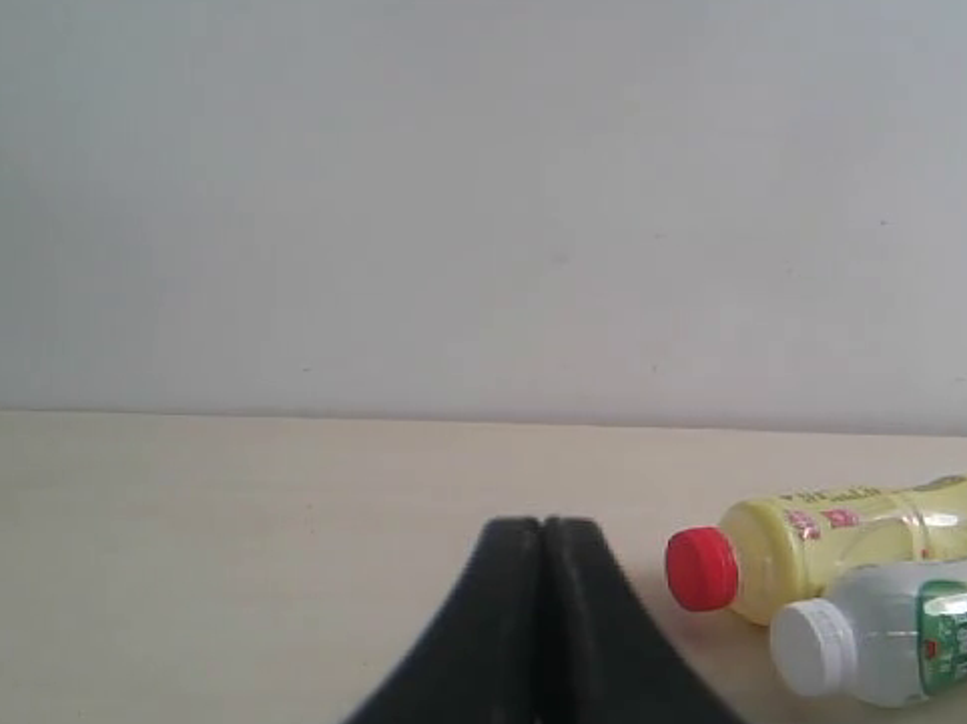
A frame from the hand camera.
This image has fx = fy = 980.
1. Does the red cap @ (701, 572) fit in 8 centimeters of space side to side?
yep
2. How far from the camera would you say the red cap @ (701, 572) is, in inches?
19.3
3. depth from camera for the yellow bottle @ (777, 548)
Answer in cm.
48.9
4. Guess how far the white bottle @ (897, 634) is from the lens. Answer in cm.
43.6
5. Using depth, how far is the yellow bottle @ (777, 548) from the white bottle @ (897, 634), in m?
0.071
